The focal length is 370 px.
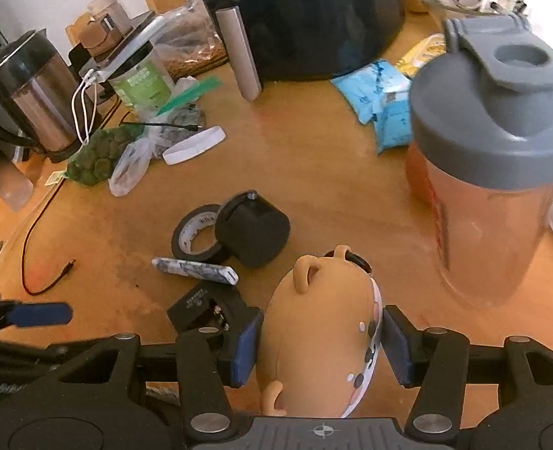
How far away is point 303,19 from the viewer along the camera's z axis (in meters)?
0.435

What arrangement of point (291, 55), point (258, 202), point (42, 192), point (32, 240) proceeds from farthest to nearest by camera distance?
1. point (42, 192)
2. point (32, 240)
3. point (291, 55)
4. point (258, 202)

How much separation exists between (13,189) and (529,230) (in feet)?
2.724

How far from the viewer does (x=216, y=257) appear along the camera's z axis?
14.27 inches

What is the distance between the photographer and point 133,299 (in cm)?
38.9

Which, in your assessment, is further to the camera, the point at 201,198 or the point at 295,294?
the point at 201,198

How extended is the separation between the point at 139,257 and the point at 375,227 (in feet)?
0.884

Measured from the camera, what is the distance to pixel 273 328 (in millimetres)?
121

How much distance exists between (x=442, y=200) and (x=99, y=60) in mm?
564

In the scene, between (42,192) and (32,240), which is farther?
(42,192)

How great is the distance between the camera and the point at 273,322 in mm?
123

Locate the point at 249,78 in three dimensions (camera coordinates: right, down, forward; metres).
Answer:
(-0.037, -0.186, 0.459)

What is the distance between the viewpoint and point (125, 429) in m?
0.052

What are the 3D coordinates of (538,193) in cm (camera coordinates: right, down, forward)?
(11.9, -1.5, 14.3)

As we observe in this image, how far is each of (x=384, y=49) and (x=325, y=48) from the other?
3.77 inches

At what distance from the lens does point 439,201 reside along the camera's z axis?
0.192 meters

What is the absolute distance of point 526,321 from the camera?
0.231m

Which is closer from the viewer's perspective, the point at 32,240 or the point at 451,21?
the point at 451,21

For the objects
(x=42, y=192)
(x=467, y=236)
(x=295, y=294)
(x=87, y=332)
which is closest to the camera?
(x=295, y=294)

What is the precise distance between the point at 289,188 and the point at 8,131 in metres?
0.609

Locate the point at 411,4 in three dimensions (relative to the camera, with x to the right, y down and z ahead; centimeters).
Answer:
(21.5, -37.0, 52.7)

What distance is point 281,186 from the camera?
40.6cm

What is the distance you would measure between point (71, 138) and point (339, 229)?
0.623 m
